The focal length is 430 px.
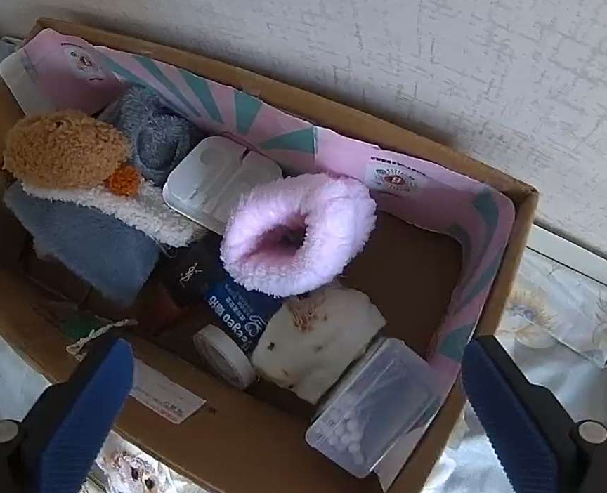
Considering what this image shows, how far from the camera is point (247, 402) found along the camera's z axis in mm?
238

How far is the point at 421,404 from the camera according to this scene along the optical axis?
0.550 ft

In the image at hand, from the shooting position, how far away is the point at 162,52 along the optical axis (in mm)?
192

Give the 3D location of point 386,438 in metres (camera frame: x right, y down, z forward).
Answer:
(0.035, 0.081, 0.167)

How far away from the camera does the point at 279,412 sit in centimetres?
23.9

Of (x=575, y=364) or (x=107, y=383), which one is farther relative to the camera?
(x=575, y=364)

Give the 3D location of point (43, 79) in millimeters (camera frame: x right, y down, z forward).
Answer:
(-176, -110, 237)

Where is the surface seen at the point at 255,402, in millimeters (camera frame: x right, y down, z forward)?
(-28, 92, 241)

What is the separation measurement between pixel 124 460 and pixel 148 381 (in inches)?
3.77

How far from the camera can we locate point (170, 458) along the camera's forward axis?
0.521 feet

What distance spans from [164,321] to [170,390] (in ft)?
0.171

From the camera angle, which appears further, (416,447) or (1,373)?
(1,373)

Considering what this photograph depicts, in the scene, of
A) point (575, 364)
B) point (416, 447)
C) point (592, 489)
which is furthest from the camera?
point (575, 364)

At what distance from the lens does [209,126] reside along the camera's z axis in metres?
0.239

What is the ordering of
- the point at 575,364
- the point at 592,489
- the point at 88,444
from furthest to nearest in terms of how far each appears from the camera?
the point at 575,364
the point at 88,444
the point at 592,489

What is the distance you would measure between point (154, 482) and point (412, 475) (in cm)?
18.5

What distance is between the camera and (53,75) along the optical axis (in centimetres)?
24.0

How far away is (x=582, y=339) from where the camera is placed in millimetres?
225

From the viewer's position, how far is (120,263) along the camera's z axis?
22.7cm

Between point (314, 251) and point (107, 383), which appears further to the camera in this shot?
point (314, 251)

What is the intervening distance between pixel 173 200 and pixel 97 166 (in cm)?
4.7

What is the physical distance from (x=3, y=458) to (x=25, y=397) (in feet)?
0.925

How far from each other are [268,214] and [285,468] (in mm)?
122
